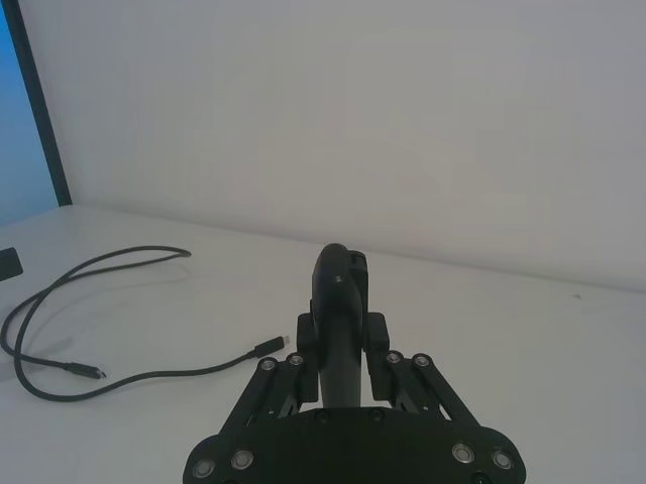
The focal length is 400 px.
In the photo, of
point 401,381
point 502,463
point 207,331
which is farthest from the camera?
point 207,331

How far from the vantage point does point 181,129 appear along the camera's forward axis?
65.2cm

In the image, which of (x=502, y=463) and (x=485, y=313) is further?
(x=485, y=313)

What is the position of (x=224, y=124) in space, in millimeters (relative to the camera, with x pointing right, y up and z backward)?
(-158, 185, -621)

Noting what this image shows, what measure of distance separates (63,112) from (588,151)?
2.763ft

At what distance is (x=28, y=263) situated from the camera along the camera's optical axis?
525 mm

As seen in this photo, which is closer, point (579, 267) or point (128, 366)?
point (128, 366)

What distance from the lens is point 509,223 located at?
548 millimetres

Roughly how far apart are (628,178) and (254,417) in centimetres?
54.5

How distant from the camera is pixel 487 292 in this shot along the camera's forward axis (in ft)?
1.548

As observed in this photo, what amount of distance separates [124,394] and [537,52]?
55.5 centimetres

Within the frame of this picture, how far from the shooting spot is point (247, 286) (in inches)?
19.10

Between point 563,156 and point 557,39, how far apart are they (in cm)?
13.6

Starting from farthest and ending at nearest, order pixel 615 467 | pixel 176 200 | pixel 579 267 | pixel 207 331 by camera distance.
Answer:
pixel 176 200
pixel 579 267
pixel 207 331
pixel 615 467

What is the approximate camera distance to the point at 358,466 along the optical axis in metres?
0.095

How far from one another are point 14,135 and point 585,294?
36.30 inches

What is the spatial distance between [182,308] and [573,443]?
38.8cm

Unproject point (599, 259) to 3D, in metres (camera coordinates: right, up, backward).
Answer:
(0.363, -0.023, -0.521)

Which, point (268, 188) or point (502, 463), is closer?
point (502, 463)

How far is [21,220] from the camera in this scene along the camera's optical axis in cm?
66.1

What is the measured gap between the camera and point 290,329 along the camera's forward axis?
16.17 inches

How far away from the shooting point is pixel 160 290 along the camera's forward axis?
47.7 cm

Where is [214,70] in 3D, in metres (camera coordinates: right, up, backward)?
(-0.164, 0.256, -0.586)
